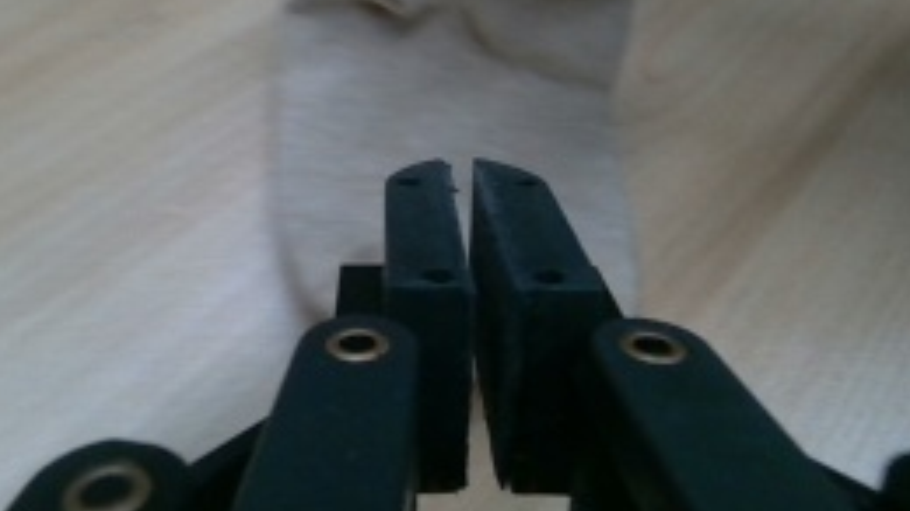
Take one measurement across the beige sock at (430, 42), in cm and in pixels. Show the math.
Physical size: about 9.0 cm
Edges: (281, 23), (618, 66)
Size in the image = sqrt((618 - 281)^2 + (66 - 23)^2) = 340 px
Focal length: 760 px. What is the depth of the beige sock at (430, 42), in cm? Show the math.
Depth = focal length * physical size / size in the image = 760 * 9.0 / 340 = 20.1 cm
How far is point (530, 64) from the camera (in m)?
0.20
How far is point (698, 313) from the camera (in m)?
0.17
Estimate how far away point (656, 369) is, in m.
0.07
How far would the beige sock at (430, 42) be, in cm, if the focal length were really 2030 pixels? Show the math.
Depth = focal length * physical size / size in the image = 2030 * 9.0 / 340 = 53.7 cm
